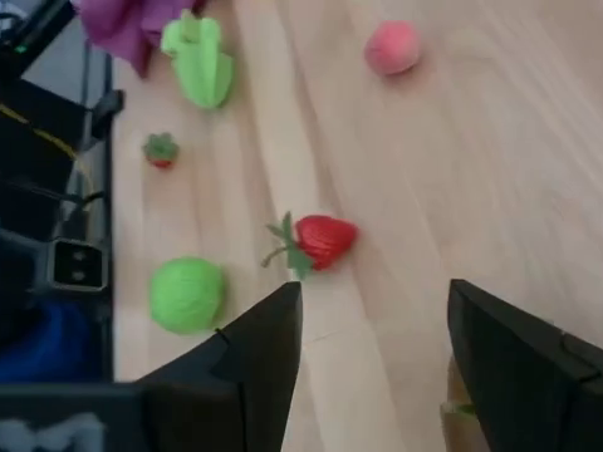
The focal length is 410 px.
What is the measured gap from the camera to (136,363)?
1.064ft

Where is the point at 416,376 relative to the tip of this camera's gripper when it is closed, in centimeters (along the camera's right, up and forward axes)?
(3.7, -5.4, 8.7)

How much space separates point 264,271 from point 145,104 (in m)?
0.251

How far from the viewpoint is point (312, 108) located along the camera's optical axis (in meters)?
0.282

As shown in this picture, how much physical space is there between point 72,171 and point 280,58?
2.367 m

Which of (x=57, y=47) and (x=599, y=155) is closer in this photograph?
(x=599, y=155)

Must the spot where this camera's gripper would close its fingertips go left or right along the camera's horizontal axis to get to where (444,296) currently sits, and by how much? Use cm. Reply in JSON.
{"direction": "right", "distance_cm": 5.1}

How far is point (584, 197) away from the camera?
0.170 meters

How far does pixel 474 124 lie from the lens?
0.209 metres

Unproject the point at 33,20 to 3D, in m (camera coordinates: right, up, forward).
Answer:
(-0.403, 0.310, 0.646)

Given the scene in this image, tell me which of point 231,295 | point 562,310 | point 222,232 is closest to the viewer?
point 562,310

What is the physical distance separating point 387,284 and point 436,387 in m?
0.056

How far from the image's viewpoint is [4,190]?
2060mm

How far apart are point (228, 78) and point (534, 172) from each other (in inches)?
9.63

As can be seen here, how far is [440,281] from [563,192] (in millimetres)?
70

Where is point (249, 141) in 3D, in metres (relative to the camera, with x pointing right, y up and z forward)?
(-0.039, 0.064, 0.312)

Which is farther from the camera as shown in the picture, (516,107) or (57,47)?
(57,47)

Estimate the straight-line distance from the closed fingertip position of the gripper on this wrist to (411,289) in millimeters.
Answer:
107

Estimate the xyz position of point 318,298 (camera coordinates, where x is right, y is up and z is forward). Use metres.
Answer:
(0.010, -0.042, 0.239)

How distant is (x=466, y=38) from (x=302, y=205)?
0.453 ft

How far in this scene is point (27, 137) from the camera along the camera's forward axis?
7.160 feet

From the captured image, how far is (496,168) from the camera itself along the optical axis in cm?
19.7

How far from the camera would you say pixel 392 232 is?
0.727 ft

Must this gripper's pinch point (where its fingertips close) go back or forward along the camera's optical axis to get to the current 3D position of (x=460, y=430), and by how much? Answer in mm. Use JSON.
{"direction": "forward", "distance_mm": 69}

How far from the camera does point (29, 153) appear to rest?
217.4 centimetres

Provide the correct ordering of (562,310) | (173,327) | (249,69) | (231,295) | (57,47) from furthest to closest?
(57,47), (249,69), (231,295), (173,327), (562,310)

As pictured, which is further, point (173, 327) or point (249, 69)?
point (249, 69)
